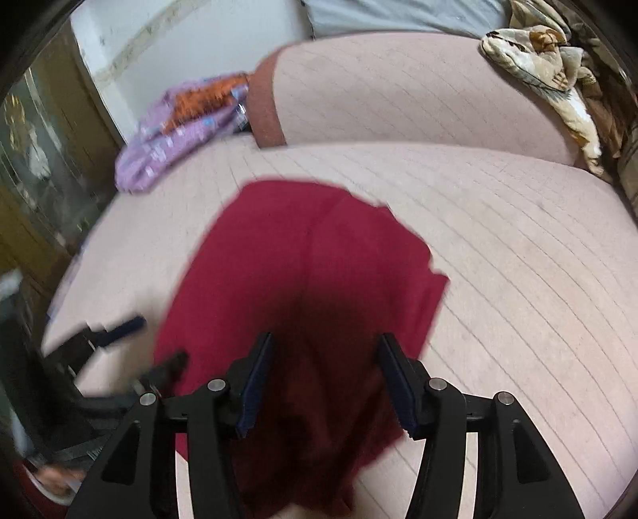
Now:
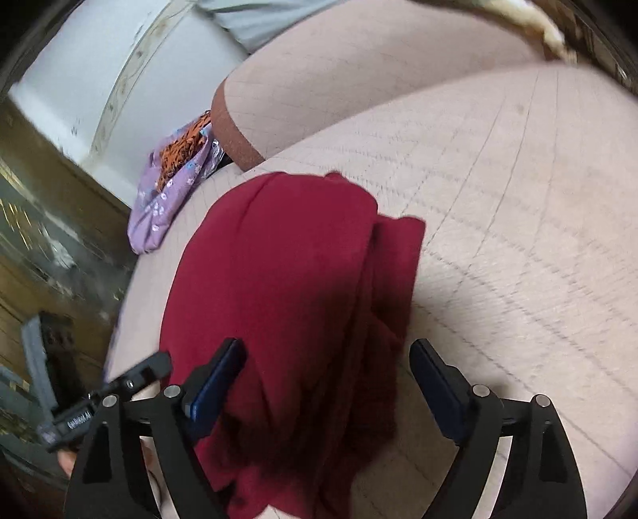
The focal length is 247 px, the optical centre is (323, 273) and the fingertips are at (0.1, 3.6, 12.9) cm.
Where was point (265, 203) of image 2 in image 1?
[336, 220]
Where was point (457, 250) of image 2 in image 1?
[466, 311]
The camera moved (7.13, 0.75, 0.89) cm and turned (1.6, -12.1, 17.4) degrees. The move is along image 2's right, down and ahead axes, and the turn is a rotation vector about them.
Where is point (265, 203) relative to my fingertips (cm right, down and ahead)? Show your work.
Same point in image 1: (336, 220)
Lens distortion: small
Corrected for the turn = (336, 220) rotated by (-1.6, 12.1, -17.4) degrees = (373, 216)
Shift in x = 373 - 265 = 108 px
Pixels from centre = 373 - 323 = 50 px
Depth = (focal length * move right - pixels from centre * move ahead) / shift = (247 * 7.13 - 50 * 0.89) / 108 = (1761.11 - 44.5) / 108 = 1716.61 / 108 = 15.9 cm
Right of the camera ~ -3.9 cm
Down from the camera ~ -4.7 cm
Offset = (right, down, depth) - fingertips = (-3.9, -4.7, 15.9) - (0.1, 3.6, 12.9) = (-4.0, -8.3, 3.0) cm
Between the fingers? no
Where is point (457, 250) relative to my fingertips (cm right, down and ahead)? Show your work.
Same point in image 1: (466, 311)
Lens distortion: too large to triangulate
Depth by eye ~ 13.7 cm
Right of the camera ~ 8.4 cm
Down from the camera ~ -1.4 cm
Offset = (right, down, depth) - fingertips = (8.4, -1.4, 13.7) - (0.1, 3.6, 12.9) = (8.3, -5.0, 0.8) cm
Between the fingers? no
